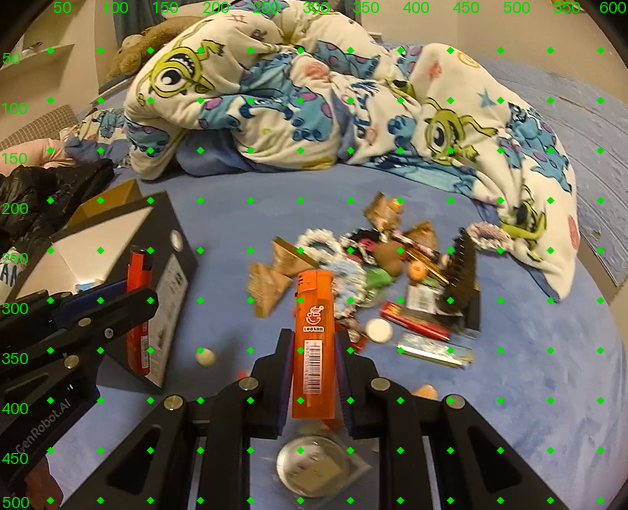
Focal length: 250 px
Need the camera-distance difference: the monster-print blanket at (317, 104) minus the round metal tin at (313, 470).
Roughly 351 mm farther from the camera.

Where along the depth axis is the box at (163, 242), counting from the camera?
248 mm or so.

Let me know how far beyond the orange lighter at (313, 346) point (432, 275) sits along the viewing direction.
Roughly 167 mm farther from the camera.

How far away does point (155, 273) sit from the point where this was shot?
It's 223 mm away.

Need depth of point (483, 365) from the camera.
Around 186 mm.

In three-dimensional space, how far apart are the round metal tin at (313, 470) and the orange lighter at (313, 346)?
Just about 117 mm.

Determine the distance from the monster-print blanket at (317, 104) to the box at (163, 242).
Just about 440 mm.

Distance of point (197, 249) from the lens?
I'd say 366 mm.

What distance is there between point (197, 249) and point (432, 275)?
343 mm

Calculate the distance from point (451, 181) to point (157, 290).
Straight line: 540 mm.

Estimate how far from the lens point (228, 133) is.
547 mm from the camera.

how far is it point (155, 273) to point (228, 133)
Somewhere around 462 mm.

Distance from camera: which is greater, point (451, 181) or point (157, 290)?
Point (451, 181) is deeper.

